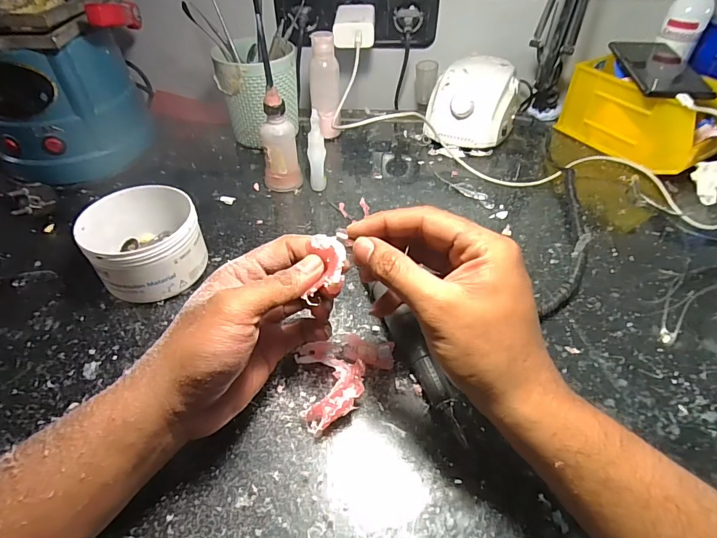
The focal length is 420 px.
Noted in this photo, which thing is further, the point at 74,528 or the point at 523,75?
the point at 523,75

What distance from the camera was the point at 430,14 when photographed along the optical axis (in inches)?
22.77

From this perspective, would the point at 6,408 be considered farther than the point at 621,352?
No

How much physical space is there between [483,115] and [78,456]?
0.52 meters

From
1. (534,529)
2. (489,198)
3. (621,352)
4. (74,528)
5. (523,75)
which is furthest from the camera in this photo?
(523,75)

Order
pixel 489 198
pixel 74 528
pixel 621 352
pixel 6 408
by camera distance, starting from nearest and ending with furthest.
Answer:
pixel 74 528 < pixel 6 408 < pixel 621 352 < pixel 489 198

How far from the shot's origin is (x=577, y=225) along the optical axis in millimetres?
436

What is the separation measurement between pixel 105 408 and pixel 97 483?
0.04m

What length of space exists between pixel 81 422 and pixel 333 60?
1.505ft

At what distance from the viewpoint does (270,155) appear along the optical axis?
0.46 m

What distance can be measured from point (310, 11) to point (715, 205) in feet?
1.81

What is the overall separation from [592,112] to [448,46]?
21.8 centimetres

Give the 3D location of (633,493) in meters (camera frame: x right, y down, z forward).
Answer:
(0.123, 0.101, 0.190)

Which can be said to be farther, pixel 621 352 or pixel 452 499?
pixel 621 352

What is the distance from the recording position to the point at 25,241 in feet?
1.39

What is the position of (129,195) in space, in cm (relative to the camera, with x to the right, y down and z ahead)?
(-21.2, -6.7, 39.0)

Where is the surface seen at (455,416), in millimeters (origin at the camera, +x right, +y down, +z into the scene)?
(66, 99, 285)

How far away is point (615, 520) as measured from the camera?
0.19 m

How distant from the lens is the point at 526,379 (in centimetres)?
21.3

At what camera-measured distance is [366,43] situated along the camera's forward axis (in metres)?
0.54

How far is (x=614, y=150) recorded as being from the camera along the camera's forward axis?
0.54 meters

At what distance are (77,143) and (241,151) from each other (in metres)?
0.18

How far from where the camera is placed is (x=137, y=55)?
63.8 cm
